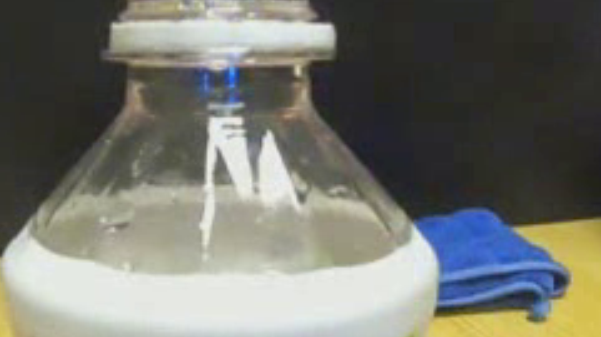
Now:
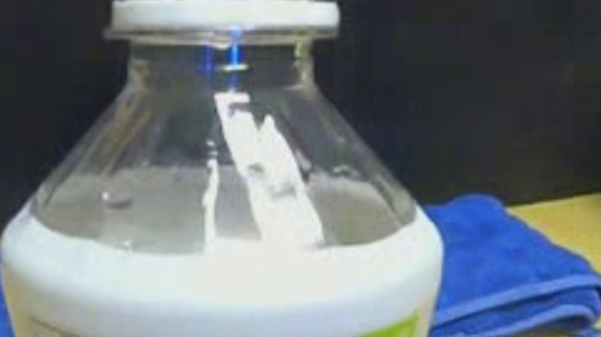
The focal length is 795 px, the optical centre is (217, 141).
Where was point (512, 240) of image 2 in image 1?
[490, 238]
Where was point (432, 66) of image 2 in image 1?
[435, 109]
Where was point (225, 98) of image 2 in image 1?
moved
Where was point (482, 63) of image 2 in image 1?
[480, 101]
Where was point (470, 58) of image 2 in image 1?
[469, 97]
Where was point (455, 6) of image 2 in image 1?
[453, 54]
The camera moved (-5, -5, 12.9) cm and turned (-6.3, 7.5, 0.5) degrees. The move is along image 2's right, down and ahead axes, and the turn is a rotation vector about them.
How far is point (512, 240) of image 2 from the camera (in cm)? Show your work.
Match in image 1: (490, 238)
Lens distortion: too large to triangulate
Depth ≈ 44.9 cm
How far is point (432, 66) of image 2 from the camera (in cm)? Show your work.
Match in image 1: (435, 109)
Lens distortion: too large to triangulate
Depth ≈ 53.1 cm
